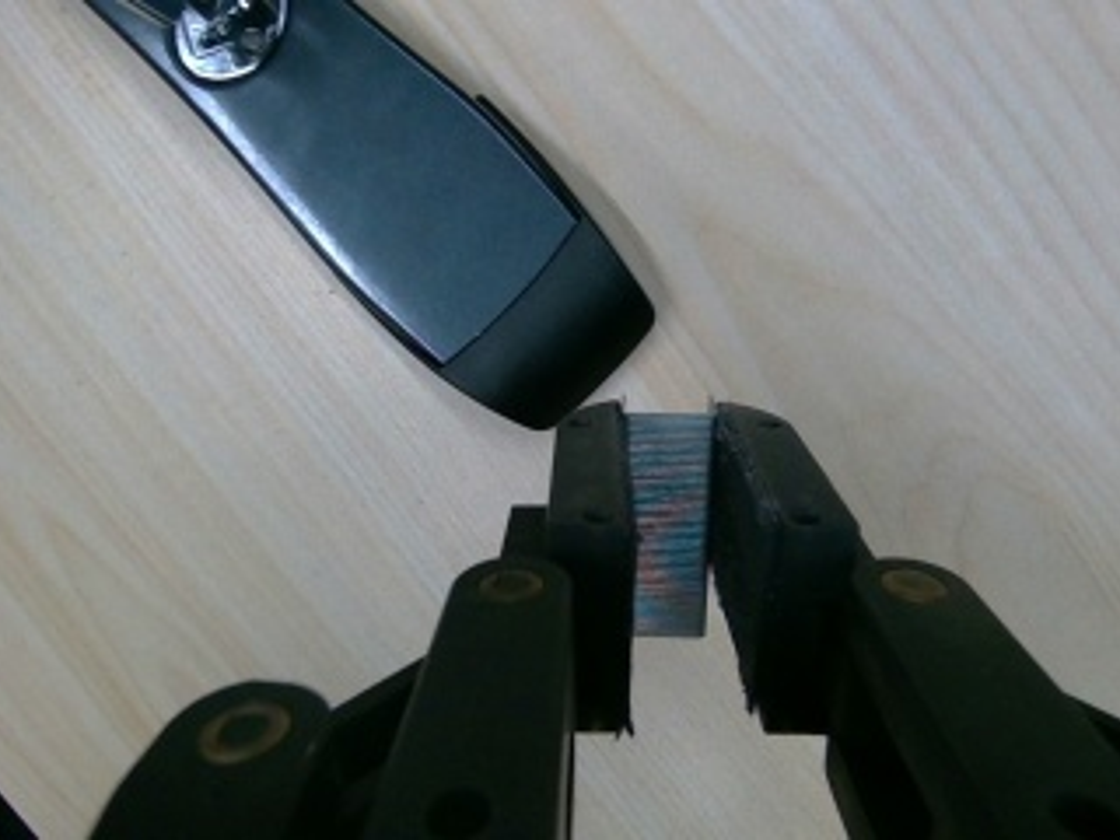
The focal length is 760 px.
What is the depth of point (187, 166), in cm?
18.1
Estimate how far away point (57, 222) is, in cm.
18.5
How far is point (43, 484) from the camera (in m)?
0.20
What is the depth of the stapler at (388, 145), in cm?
16.3
